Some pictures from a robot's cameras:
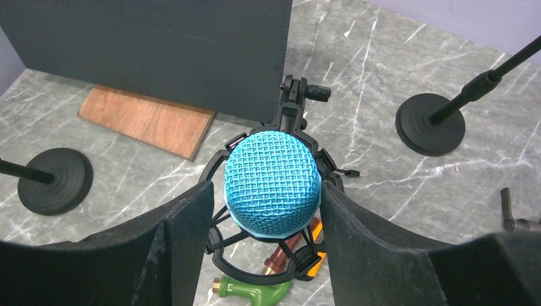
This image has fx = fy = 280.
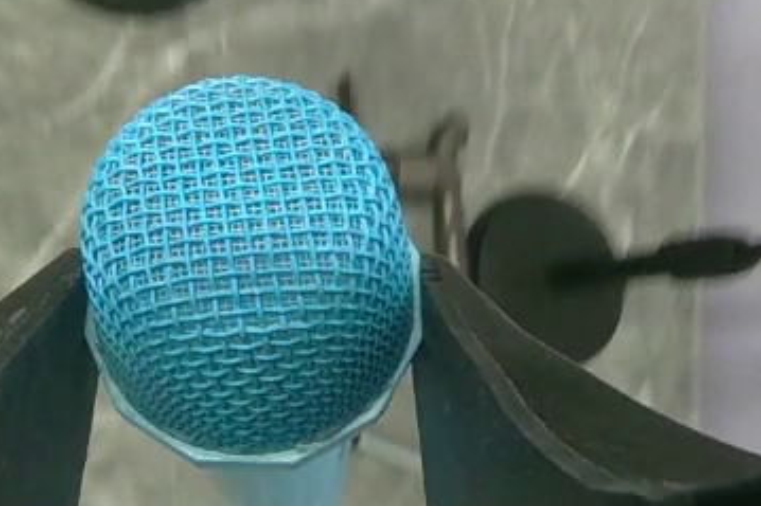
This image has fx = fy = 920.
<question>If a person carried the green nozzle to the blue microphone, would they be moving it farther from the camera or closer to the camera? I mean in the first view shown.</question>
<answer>closer</answer>
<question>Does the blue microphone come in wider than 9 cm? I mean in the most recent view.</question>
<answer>no</answer>
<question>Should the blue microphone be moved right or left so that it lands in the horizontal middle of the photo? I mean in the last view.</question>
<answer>right</answer>
